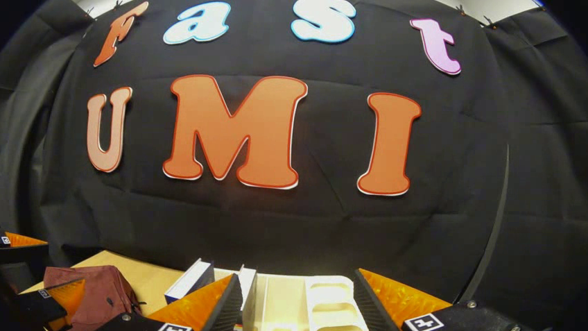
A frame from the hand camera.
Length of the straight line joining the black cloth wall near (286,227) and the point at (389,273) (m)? 0.433 m.
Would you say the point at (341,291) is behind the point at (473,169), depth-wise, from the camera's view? No.
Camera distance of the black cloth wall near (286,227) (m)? 0.583 m.
